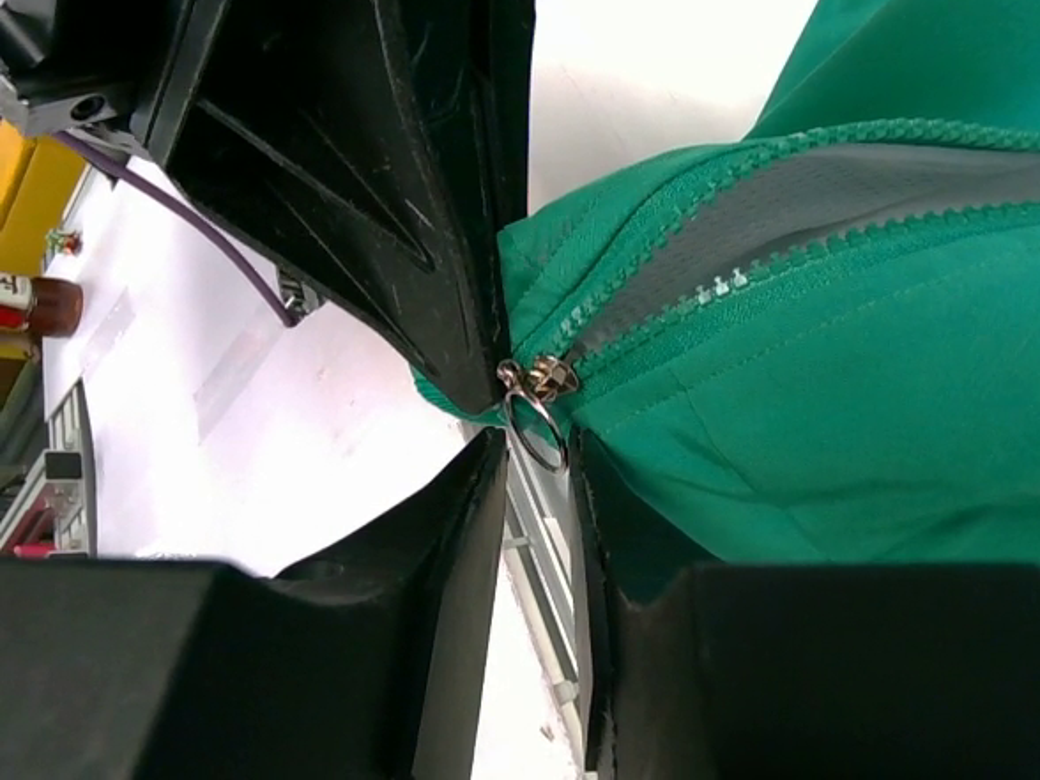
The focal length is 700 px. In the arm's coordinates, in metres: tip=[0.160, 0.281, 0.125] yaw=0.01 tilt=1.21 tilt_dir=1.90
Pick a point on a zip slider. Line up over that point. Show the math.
Zip slider: at (545, 374)
Where the gripper would land: (537, 443)
Error right in the image ≈ 0.011 m
Error up in the image ≈ 0.013 m
Image right, in the arm's axes = (cos(yaw), sin(yaw)) = (cos(0.01), sin(0.01)) = (1.000, 0.010)
Image up, in the arm's axes = (-sin(yaw), cos(yaw)) = (-0.010, 1.000)
Move = error right * image right + error up * image up = 0.011 * (1.000, 0.010) + 0.013 * (-0.010, 1.000) = (0.011, 0.013) m
Target = tip + move = (0.160, 0.281) + (0.011, 0.013) = (0.171, 0.294) m
Length of the move = sqrt(0.011^2 + 0.013^2) = 0.017 m
Lined up before the move (within 0.02 m)? 0.017 < 0.02, so yes
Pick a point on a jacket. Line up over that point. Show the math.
Jacket: at (885, 391)
Where the gripper would land: (537, 443)
Error right in the image ≈ 0.066 m
Error up in the image ≈ 0.007 m
Image right, in the arm's axes = (cos(yaw), sin(yaw)) = (cos(0.01), sin(0.01)) = (1.000, 0.010)
Image up, in the arm's axes = (-sin(yaw), cos(yaw)) = (-0.010, 1.000)
Move = error right * image right + error up * image up = 0.066 * (1.000, 0.010) + 0.007 * (-0.010, 1.000) = (0.066, 0.008) m
Target = tip + move = (0.160, 0.281) + (0.066, 0.008) = (0.226, 0.289) m
Length of the move = sqrt(0.066^2 + 0.008^2) = 0.066 m
Lined up before the move (within 0.02 m)? 0.066 >= 0.02, so no
